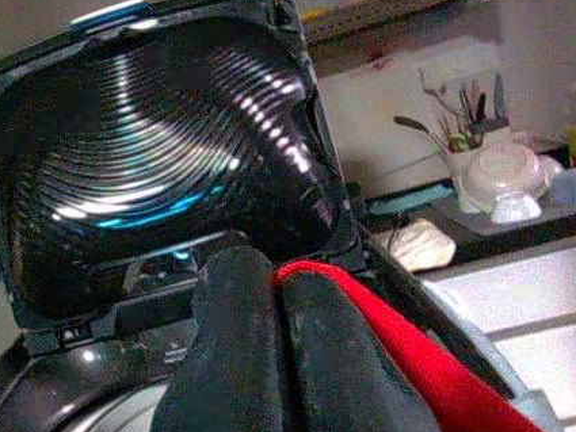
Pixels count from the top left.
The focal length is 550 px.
The range from the camera to pixel column 443, row 268 is 119.8 cm.
Relative to the camera, pixel column 166, row 316 sits at a depth of 75.5 cm.
From the look of it, pixel column 87, row 41 is 70.8 cm from the camera.
Looking through the camera, pixel column 378, row 245 is about 71.6 cm away.
Pixel column 319, row 164 sits 71.0 cm from the camera.
